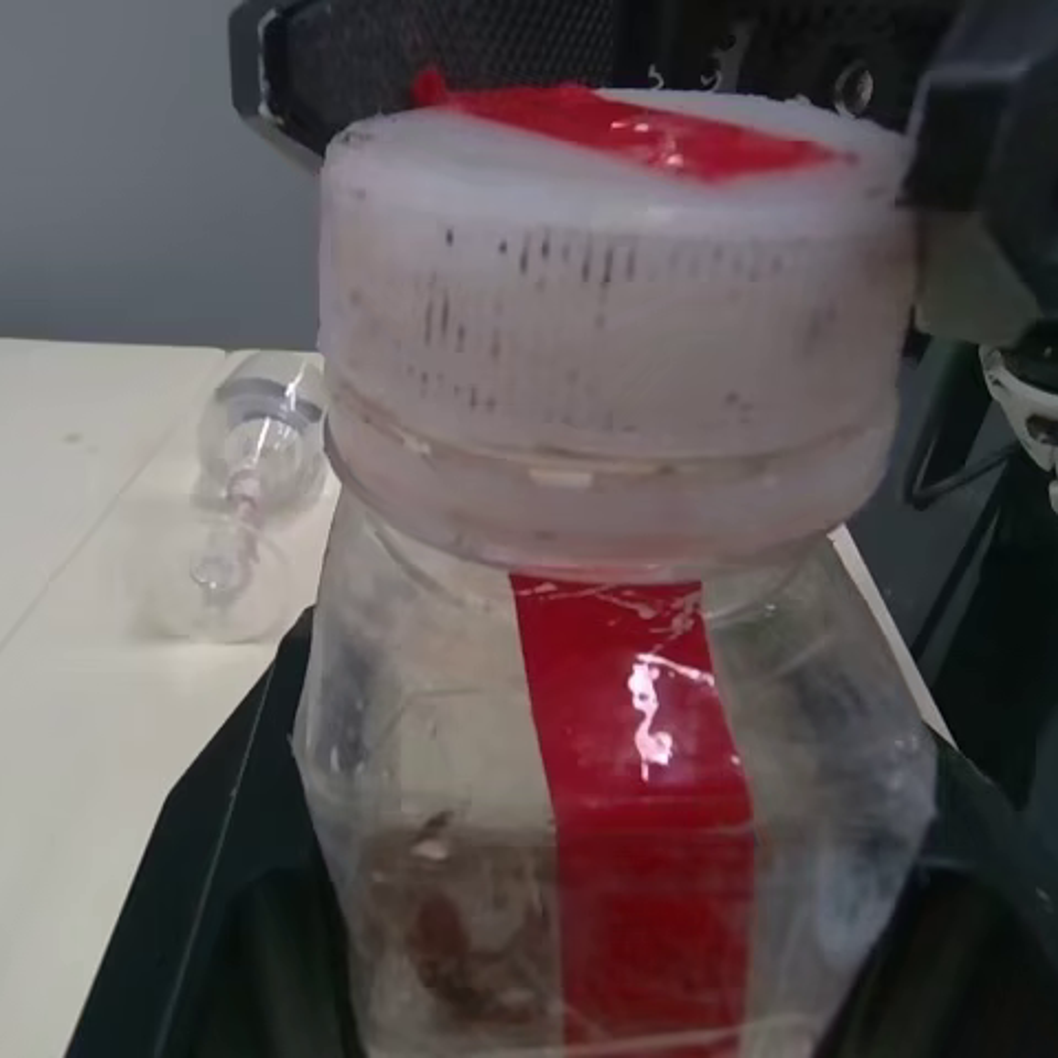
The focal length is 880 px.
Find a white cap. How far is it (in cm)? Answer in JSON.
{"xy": [600, 358], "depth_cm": 5.5}
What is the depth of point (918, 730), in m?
0.07
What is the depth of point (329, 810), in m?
0.06
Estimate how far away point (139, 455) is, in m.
0.49
